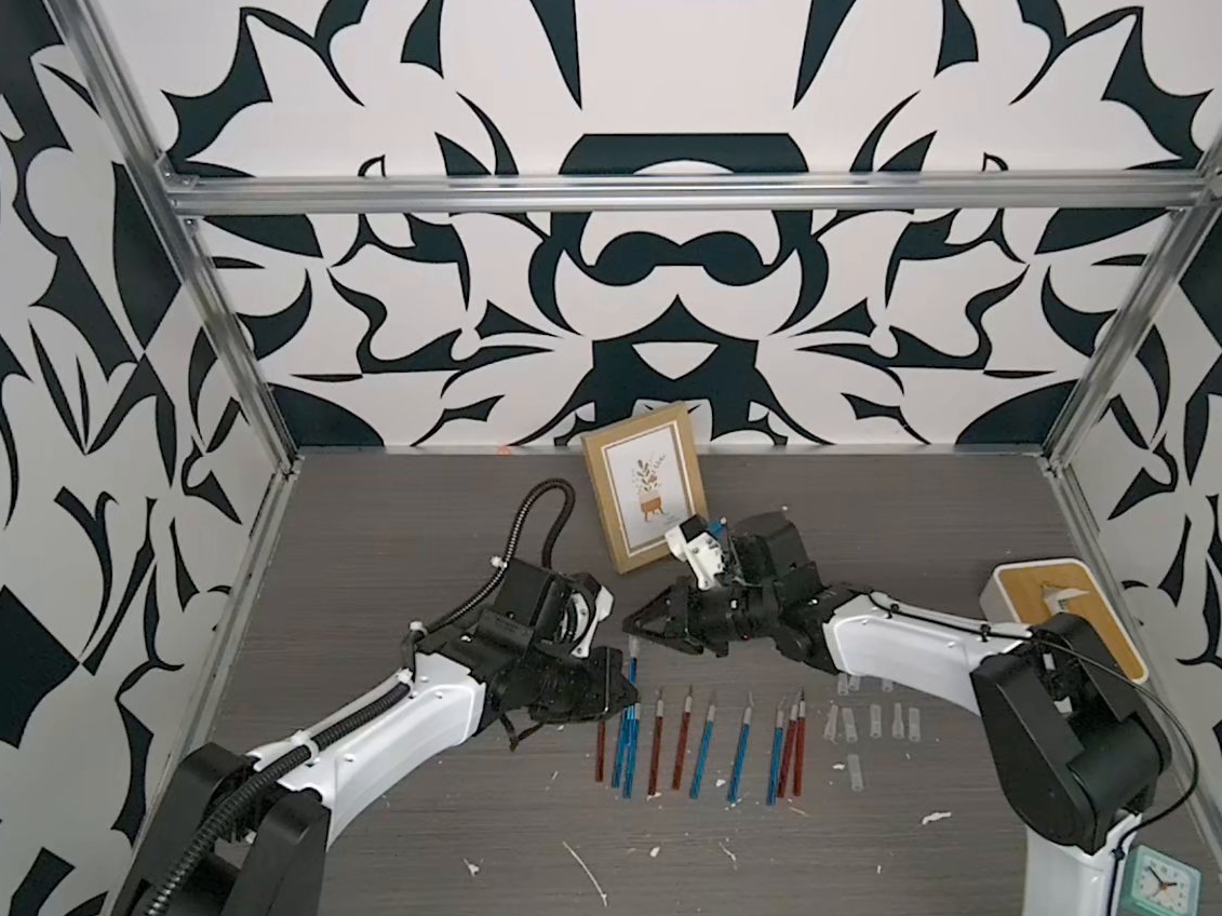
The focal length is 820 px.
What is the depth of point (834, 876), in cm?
85.4
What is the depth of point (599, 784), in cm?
91.3
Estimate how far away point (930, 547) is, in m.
1.122
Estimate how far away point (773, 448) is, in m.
1.266
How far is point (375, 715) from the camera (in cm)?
54.3
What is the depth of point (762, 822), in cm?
88.7
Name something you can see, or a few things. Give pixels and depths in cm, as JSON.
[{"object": "red knife capped", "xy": [677, 767], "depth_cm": 92.2}]
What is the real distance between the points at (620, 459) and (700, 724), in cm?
33.8
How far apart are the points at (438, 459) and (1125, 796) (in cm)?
99.0
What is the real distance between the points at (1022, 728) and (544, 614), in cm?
38.3
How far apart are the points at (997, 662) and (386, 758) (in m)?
0.404
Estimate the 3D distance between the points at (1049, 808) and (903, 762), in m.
0.414
